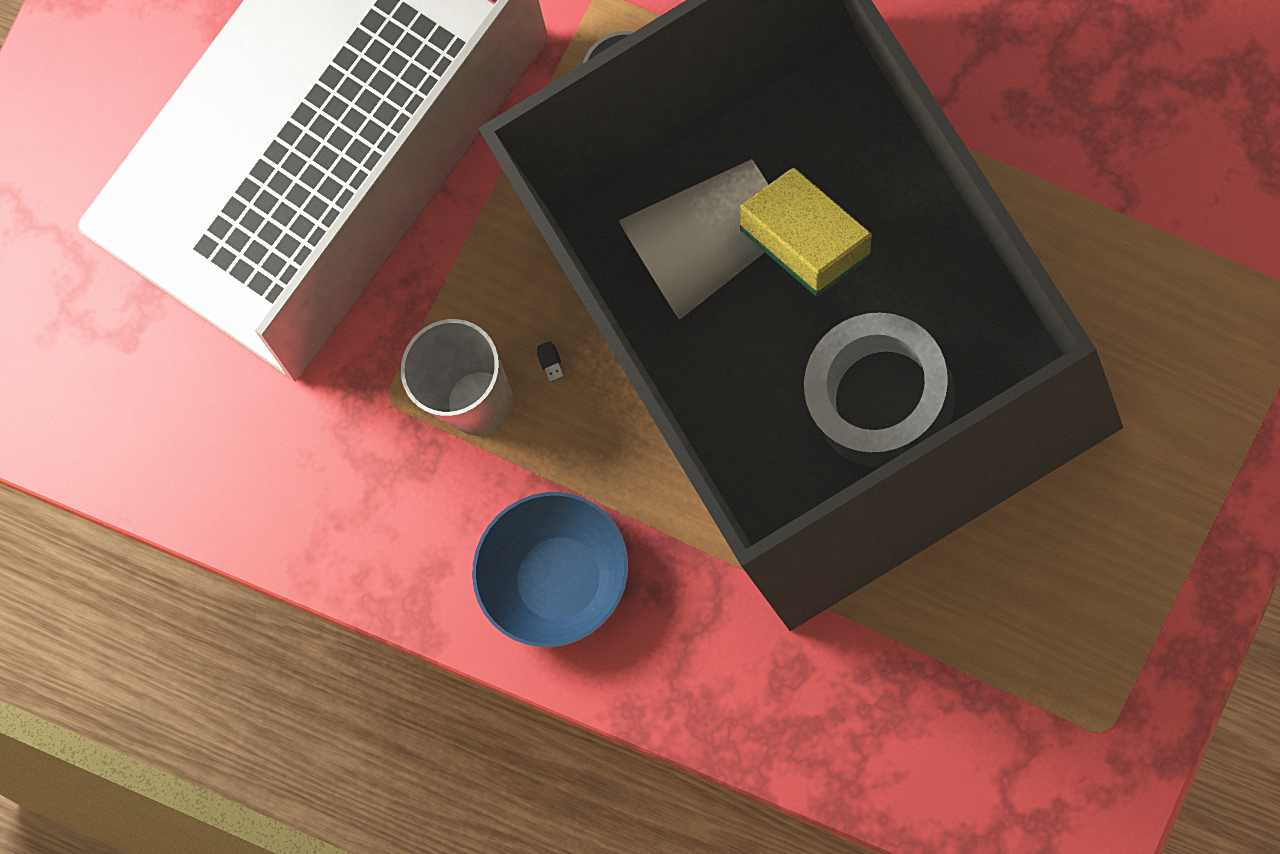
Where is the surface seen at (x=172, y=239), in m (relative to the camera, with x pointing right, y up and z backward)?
(-0.377, 0.151, -3.635)

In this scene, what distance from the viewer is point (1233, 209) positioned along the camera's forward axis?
348.3cm

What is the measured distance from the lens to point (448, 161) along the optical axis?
3577 mm

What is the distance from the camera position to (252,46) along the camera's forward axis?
3665mm

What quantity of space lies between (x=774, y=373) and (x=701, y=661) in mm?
234

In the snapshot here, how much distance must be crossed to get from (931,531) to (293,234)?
58.3 cm

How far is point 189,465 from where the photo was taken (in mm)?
3594

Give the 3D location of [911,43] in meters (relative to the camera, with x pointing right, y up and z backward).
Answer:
(0.215, 0.304, -3.569)

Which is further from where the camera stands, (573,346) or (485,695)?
(485,695)

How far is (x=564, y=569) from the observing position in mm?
3507

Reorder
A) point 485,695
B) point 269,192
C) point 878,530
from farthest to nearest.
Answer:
1. point 485,695
2. point 269,192
3. point 878,530

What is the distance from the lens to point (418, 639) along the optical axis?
11.548 feet

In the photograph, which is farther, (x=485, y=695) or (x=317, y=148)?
(x=485, y=695)

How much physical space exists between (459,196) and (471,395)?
0.552 feet

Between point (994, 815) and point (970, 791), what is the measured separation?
26mm

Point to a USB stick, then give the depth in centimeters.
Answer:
[550, 361], 354.8 centimeters

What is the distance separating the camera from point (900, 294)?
3.513m

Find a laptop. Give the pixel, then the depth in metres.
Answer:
(305,154), 3.630 metres

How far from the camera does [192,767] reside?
171.75 inches
